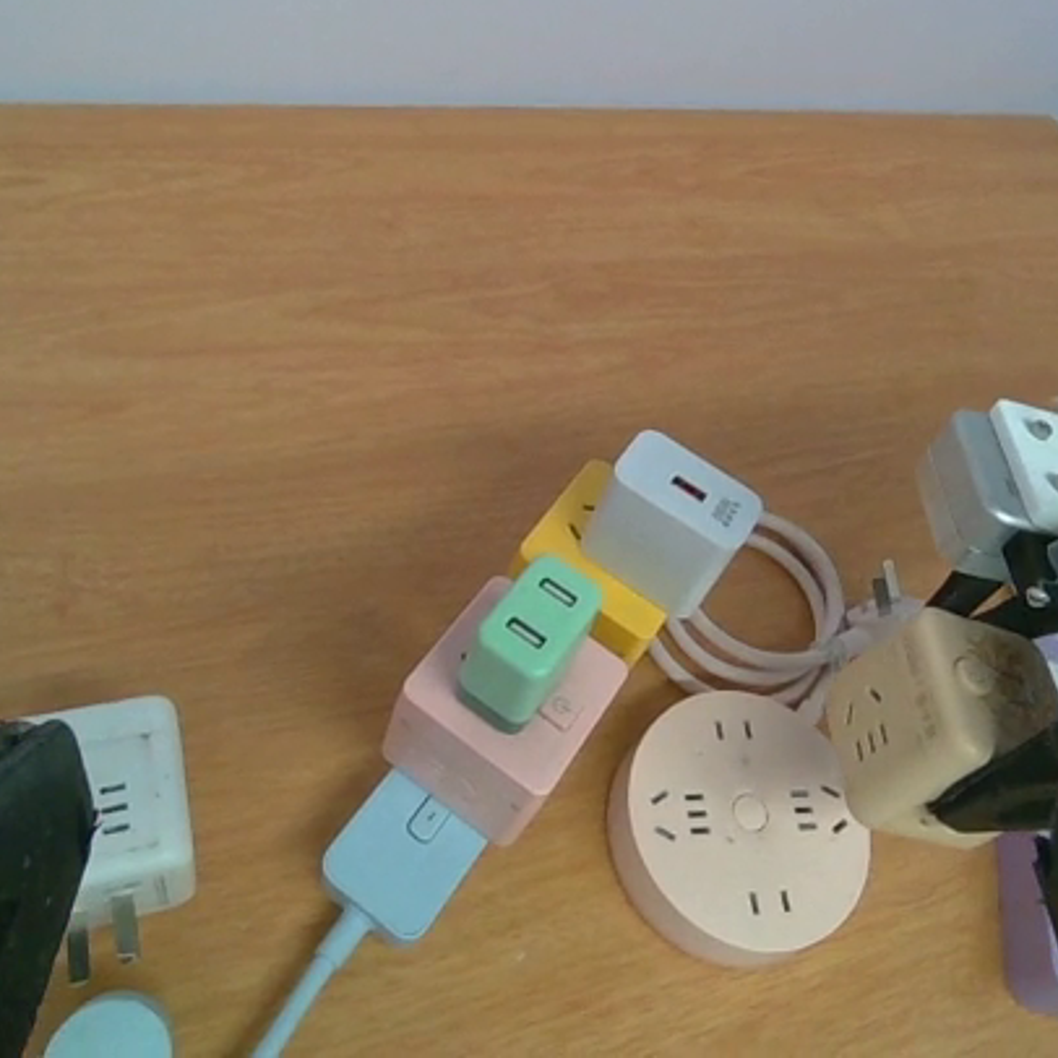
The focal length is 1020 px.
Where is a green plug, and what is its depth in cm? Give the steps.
Position in the image: (535, 629)
Edges: (480, 713), (575, 570)
Size in pixels = √((575 − 480)² + (713 − 570)²) = 172 px
Actual size ≈ 5.5 cm
Depth = focal length × actual size / size in pixels = 1020 × 5.5 / 172 = 32.6 cm
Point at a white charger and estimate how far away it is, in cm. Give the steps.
Position in the image: (668, 530)
Edges: (607, 483), (729, 564)
Size in pixels = √((729 − 607)² + (564 − 483)²) = 146 px
Actual size ≈ 4.9 cm
Depth = focal length × actual size / size in pixels = 1020 × 4.9 / 146 = 34.2 cm
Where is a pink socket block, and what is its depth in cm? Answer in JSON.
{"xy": [493, 777], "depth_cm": 33.1}
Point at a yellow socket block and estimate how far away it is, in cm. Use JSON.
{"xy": [626, 626], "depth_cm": 36.8}
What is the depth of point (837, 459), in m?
0.563
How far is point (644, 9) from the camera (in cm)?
66.1
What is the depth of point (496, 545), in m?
0.476
